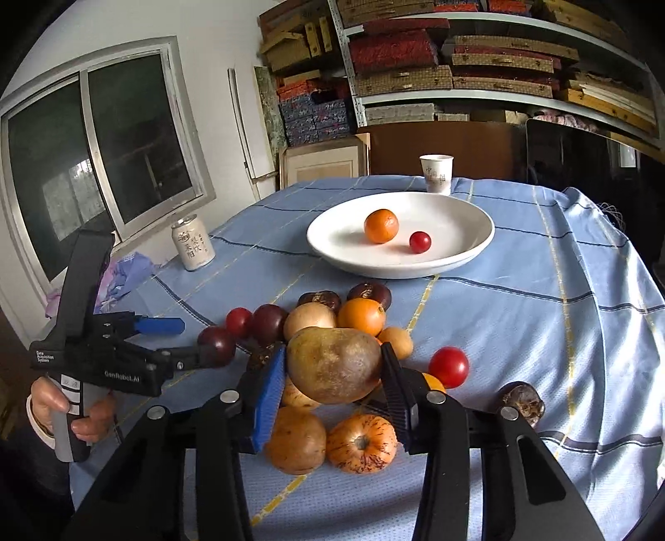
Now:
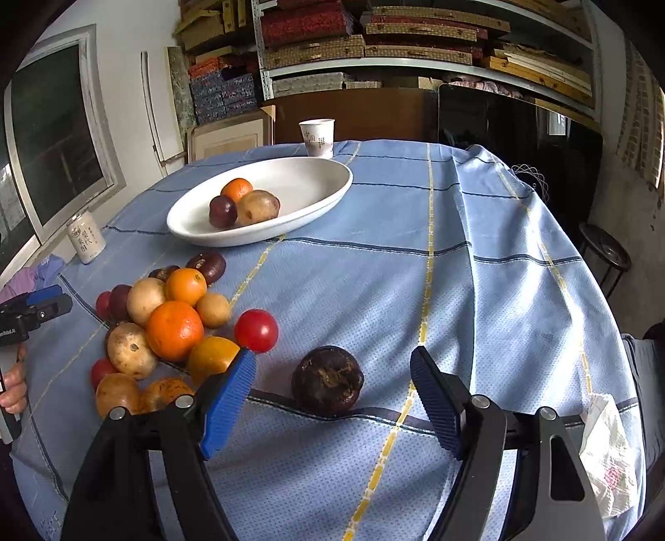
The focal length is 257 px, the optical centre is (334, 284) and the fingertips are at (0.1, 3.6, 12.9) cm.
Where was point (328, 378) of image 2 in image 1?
[522, 408]
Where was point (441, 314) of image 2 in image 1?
[582, 355]
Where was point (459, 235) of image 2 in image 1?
[585, 285]
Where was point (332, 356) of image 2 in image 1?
[525, 391]
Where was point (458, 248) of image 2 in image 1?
[586, 297]
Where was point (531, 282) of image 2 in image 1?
[634, 328]
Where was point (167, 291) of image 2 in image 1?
[342, 319]
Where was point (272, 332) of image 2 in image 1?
[465, 369]
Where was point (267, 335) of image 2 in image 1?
[463, 371]
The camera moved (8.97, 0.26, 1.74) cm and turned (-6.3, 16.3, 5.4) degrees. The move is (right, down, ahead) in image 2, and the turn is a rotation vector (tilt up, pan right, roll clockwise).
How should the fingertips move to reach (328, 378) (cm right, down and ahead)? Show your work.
In image 1: (522, 408)
Lens distortion: too large to triangulate
Depth ≈ 13.1 cm
Right of the camera ≈ -0.3 cm
Down from the camera ≈ 5.0 cm
From the fingertips = (right, down, depth) - fingertips = (-0.3, 5.0, 13.1) - (0.1, 3.6, 12.9) = (-0.4, 1.4, 0.2) cm
Between the fingers? maybe
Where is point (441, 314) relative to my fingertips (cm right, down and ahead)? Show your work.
In image 1: (582, 355)
Lens distortion: too large to triangulate
Depth ≈ 17.3 cm
Right of the camera ≈ 7.7 cm
Down from the camera ≈ 2.2 cm
From the fingertips = (right, down, depth) - fingertips = (7.7, 2.2, 17.3) - (0.1, 3.6, 12.9) = (7.6, -1.4, 4.4) cm
Between the fingers? no
